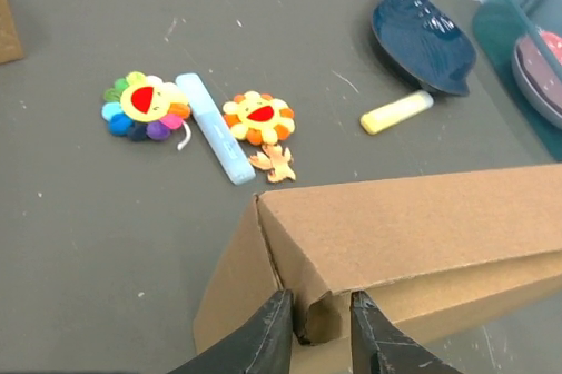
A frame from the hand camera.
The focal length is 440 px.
Input: If a vertical line through the gripper splits the frame and I delete the piece holding the flower toy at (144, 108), is it the left or right piece that gets deleted?
Output: left
Input: Would turning the camera to the left make the box at (450, 251) drift toward the edge of the frame?
Output: yes
Input: Panning which way, left or right, would carry the flower toy out of view before it ever reaches the centre?
Output: right
